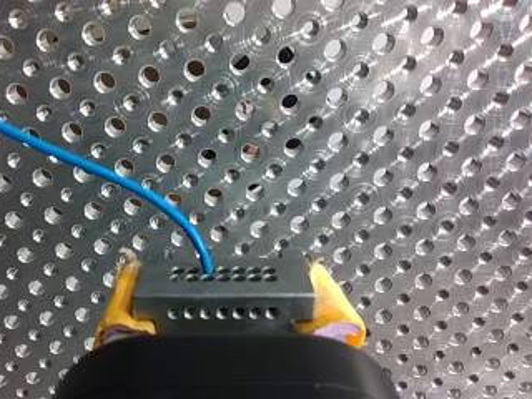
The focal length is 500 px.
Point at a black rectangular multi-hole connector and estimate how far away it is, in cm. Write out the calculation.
Position in the image: (250, 298)
Edge pixels: (135, 297), (311, 290)
Apparent span = √((311 − 135)² + (297 − 290)²) = 176 px
True span ≈ 4.2 cm
Distance from the camera = focal length × true span / apparent span = 500 × 4.2 / 176 = 11.9 cm
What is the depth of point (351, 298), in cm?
26.6
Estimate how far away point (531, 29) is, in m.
0.21
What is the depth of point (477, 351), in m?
0.28
